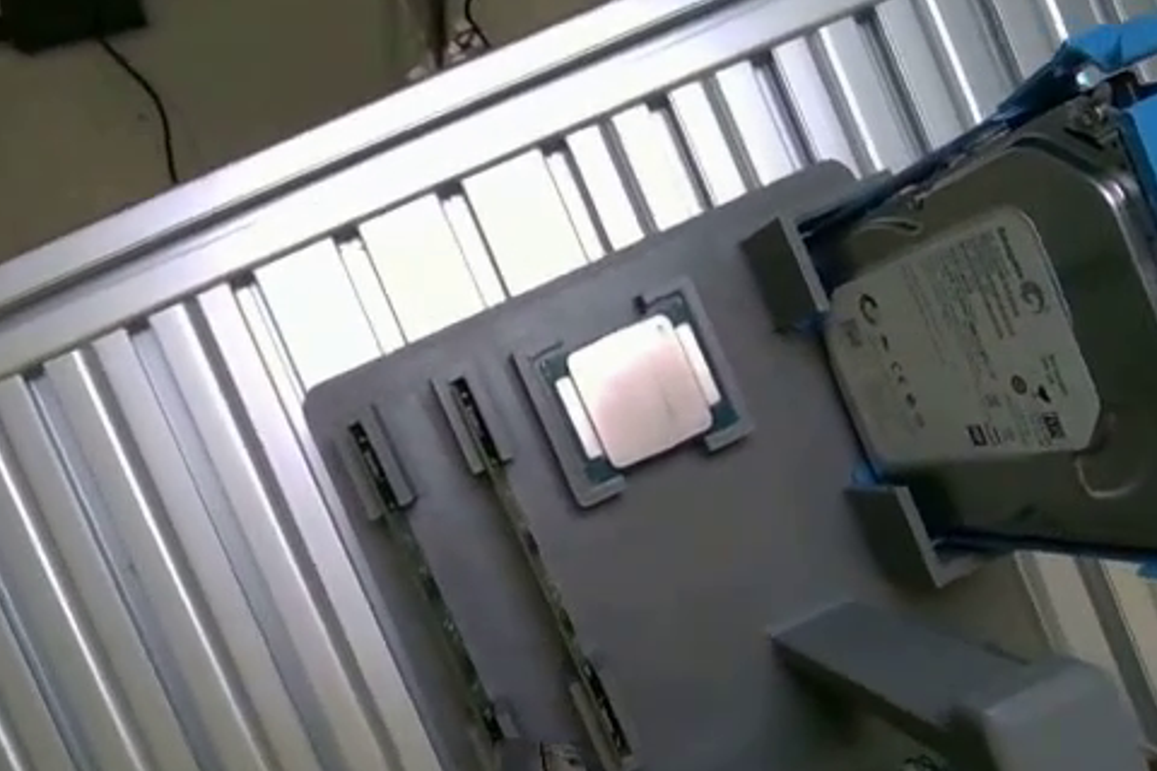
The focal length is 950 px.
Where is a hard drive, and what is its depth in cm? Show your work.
Position in the image: (994, 357)
Edges: (955, 165), (1143, 551)
Size in the image = sqrt((1143 - 955)^2 + (551 - 165)^2) = 429 px
Physical size: about 10.0 cm
Depth = focal length * physical size / size in the image = 950 * 10.0 / 429 = 22.1 cm
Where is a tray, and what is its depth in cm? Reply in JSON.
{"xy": [705, 560], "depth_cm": 32.8}
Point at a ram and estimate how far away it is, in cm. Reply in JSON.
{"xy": [531, 569], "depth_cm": 32.7}
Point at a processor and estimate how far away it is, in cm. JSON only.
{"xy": [637, 393], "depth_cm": 31.3}
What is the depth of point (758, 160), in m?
0.334
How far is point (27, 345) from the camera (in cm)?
33.0
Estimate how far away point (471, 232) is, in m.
0.334
